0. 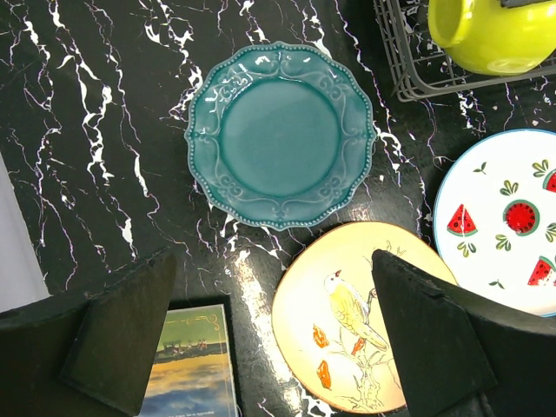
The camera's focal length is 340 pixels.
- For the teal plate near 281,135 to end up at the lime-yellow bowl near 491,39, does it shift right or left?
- right
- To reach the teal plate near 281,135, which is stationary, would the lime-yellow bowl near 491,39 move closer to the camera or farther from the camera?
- farther
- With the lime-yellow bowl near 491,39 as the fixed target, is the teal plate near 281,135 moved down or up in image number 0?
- up
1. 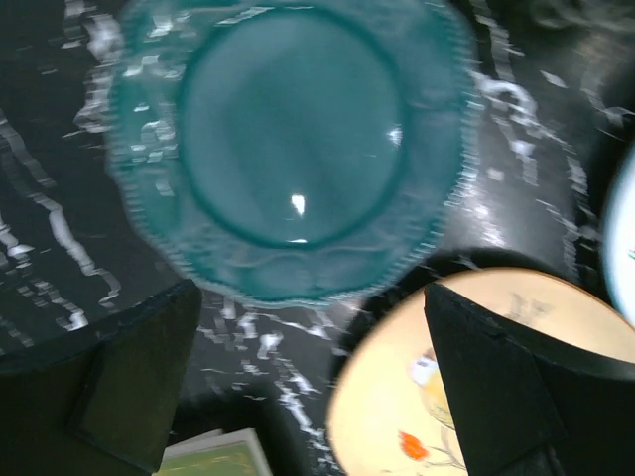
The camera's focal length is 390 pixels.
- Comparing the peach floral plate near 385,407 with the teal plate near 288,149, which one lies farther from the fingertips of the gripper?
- the peach floral plate
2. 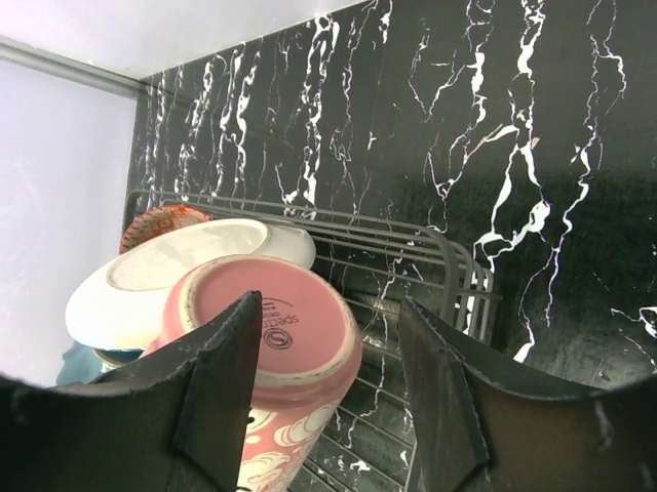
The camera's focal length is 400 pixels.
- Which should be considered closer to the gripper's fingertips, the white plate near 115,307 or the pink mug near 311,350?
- the pink mug
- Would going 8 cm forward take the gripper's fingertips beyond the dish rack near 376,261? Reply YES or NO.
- NO
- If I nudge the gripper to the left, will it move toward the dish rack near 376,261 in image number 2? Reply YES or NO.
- NO
